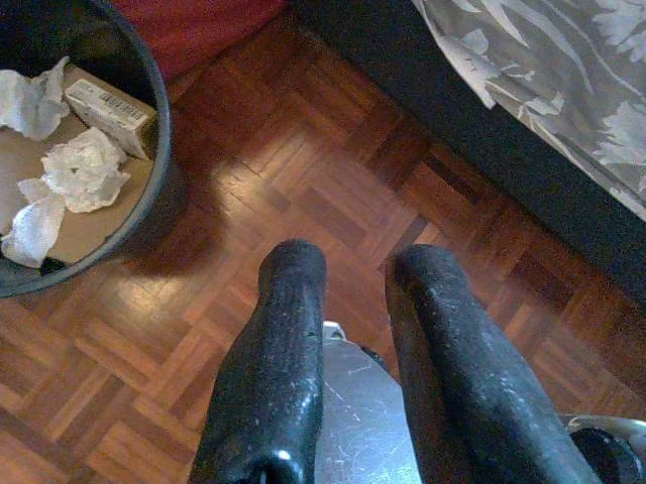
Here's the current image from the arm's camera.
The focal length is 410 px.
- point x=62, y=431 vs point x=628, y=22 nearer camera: Point x=628, y=22.
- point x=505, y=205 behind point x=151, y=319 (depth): 102 mm.
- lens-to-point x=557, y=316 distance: 729 mm.
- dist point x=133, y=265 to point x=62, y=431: 259 mm.
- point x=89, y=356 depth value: 603 mm.
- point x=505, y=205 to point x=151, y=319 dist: 623 mm.
